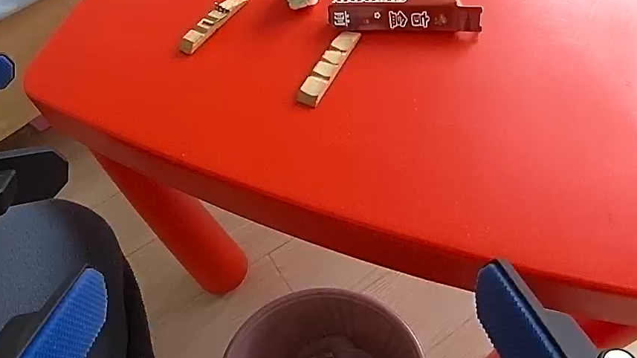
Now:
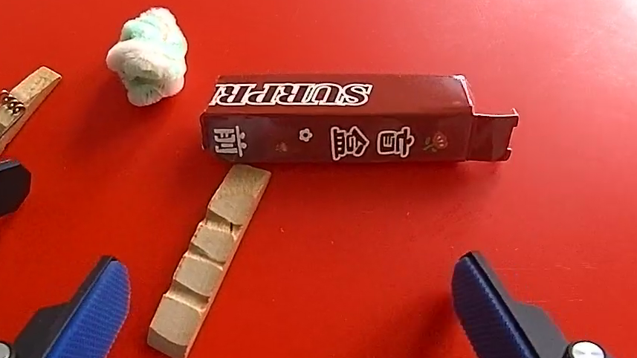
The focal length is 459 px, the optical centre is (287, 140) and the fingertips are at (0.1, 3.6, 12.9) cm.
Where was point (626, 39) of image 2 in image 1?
out of view
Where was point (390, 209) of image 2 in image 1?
[419, 50]
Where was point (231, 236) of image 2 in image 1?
[342, 55]
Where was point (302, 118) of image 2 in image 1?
[376, 7]
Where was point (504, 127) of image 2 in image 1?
[475, 13]
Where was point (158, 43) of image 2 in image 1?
out of view
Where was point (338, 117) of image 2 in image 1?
[392, 7]
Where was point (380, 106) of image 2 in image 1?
[412, 2]
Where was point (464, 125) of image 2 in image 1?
[454, 12]
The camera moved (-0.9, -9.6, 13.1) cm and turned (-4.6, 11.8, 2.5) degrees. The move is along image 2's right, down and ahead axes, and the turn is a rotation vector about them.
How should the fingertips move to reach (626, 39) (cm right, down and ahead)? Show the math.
Match in image 1: out of view, so can't triangulate
Depth by eye ~ 16.0 cm
Right of the camera ~ 15.2 cm
Down from the camera ~ -4.5 cm
From the fingertips = (right, down, depth) - fingertips = (15.2, -4.5, 16.0) - (0.1, 3.6, 12.9) = (15.1, -8.1, 3.1) cm
Would closing now pinch that exact spot? no
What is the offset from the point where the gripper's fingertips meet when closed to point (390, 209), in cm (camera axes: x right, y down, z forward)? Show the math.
Match in image 1: (419, 50)
Lens distortion: small
Without the rotation = (419, 50) rotated by (4.6, -11.8, -2.5) degrees = (318, 11)
Disparity in y = 11 - 209 = -198 px
Pixels from centre = 11 - 140 = -129 px
Depth = (focal length * move down - pixels from centre * move ahead) / disparity = (459 * (-9.6) - (-129) * 13.1) / (-198) = (-4406.4 - (-1689.9)) / (-198) = -2716.5 / (-198) = 13.7 cm
Right of the camera = (x - centre x) * depth / focal length = (390 - 287) * 13.7 / 459 = 3.1 cm
Down from the camera = (y - centre y) * depth / focal length = (209 - 140) * 13.7 / 459 = 2.1 cm
From the fingertips = (right, down, depth) - fingertips = (3.1, 2.1, 13.7) - (0.1, 3.6, 12.9) = (3.0, -1.5, 0.8) cm
Would closing now pinch that exact spot? maybe
